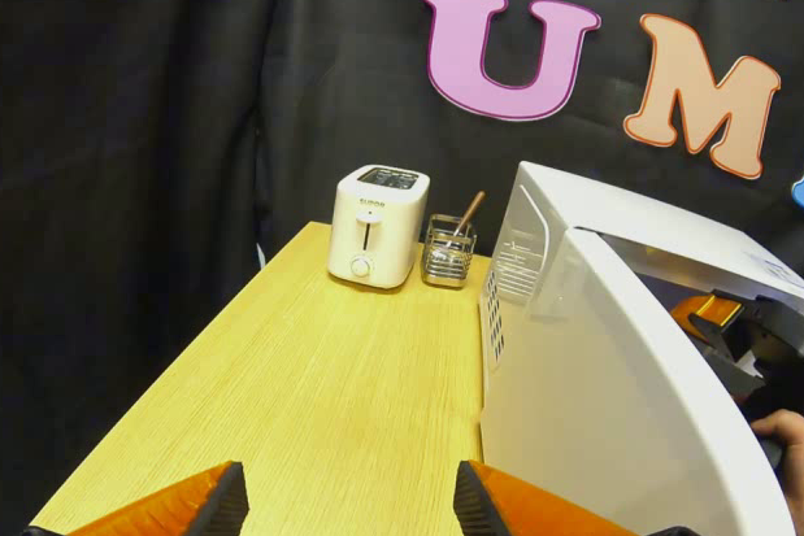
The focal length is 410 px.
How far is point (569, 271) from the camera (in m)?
0.266
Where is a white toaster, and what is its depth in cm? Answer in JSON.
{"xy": [377, 226], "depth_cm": 55.6}
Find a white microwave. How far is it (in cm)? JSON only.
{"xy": [628, 335], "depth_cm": 18.1}
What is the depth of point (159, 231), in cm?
61.1
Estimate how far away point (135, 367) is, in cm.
59.7
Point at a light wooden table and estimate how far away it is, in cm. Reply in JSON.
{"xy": [330, 426], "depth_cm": 35.9}
